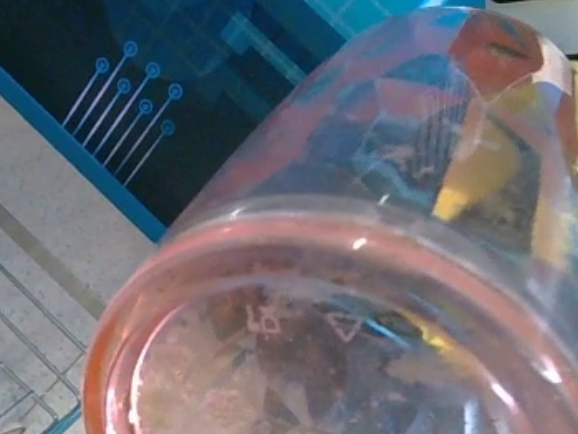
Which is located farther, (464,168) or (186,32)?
(186,32)

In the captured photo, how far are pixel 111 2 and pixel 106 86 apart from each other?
0.10m

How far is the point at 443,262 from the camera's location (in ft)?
0.23

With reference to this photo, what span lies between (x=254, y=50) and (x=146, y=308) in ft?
2.20

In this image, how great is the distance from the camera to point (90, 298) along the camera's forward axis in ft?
1.90

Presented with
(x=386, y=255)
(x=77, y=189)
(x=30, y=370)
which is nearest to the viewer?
(x=386, y=255)

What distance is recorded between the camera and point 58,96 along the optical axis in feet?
2.62

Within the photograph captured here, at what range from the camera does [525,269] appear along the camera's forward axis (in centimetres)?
7.6

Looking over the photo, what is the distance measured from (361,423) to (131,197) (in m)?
0.74

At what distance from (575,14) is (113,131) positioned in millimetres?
637

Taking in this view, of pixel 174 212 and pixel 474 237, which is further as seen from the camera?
pixel 174 212

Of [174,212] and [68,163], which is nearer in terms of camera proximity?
[68,163]

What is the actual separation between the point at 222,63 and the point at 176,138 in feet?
0.34

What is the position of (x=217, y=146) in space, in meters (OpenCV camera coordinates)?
(-0.084, -0.081, 0.757)

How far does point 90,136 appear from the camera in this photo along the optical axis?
79.8 cm

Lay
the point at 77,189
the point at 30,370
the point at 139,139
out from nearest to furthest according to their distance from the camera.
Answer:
the point at 30,370
the point at 77,189
the point at 139,139

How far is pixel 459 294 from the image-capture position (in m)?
0.07

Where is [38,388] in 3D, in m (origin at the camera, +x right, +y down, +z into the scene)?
(-0.193, 0.132, 0.469)

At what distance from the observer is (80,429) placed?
18.37 inches

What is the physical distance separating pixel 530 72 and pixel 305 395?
3.59 inches

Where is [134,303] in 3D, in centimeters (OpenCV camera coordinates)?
(-1.9, 1.1, 7.9)

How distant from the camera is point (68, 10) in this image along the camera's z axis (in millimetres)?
767

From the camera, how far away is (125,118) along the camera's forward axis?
780mm
